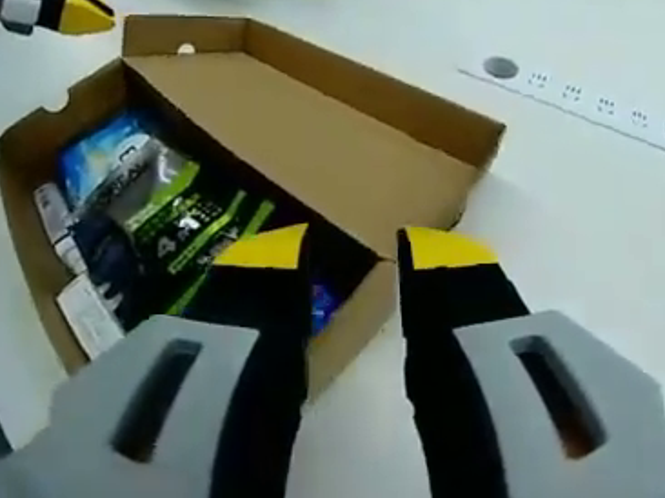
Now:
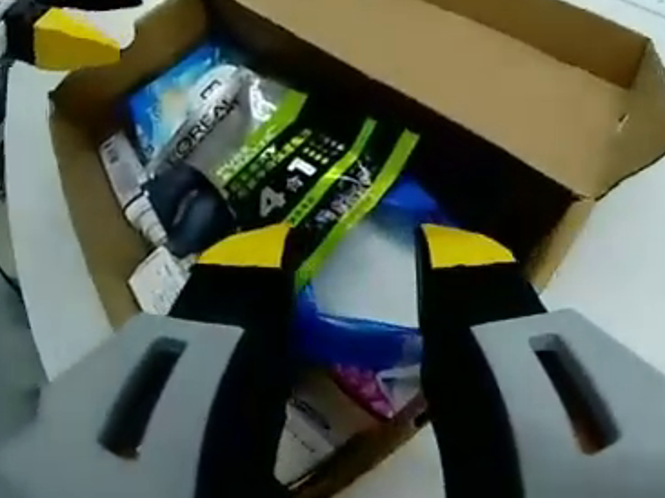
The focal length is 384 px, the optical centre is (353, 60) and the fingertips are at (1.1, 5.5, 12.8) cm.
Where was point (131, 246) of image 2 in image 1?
[58, 273]
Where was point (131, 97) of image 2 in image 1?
[63, 154]
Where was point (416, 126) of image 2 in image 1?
[272, 198]
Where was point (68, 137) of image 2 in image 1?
[9, 180]
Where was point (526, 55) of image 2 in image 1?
[386, 137]
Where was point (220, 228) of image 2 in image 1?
[128, 265]
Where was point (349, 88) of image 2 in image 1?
[227, 164]
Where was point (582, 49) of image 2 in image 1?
[439, 133]
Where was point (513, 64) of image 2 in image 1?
[369, 146]
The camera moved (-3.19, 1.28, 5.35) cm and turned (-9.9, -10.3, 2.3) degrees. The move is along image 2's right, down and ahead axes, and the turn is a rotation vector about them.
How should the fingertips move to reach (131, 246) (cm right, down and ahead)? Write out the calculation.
In image 1: (58, 273)
Lens distortion: too large to triangulate
Depth by eye ≈ 17.9 cm
Right of the camera ≈ -13.1 cm
Down from the camera ≈ 10.9 cm
From the fingertips = (right, down, depth) − fingertips = (-13.1, 10.9, 17.9) − (1.1, 5.5, 12.8) = (-14.2, 5.4, 5.1) cm
If I closed now, would that point be between the fingertips? no
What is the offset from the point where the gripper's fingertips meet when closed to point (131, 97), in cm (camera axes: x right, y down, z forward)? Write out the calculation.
In image 1: (63, 154)
Lens distortion: too large to triangulate
Depth by eye ≈ 26.7 cm
Right of the camera ≈ -17.6 cm
Down from the camera ≈ 2.9 cm
From the fingertips = (right, down, depth) − fingertips = (-17.6, 2.9, 26.7) − (1.1, 5.5, 12.8) = (-18.7, -2.6, 13.9) cm
If I closed now, would that point be between the fingertips? no
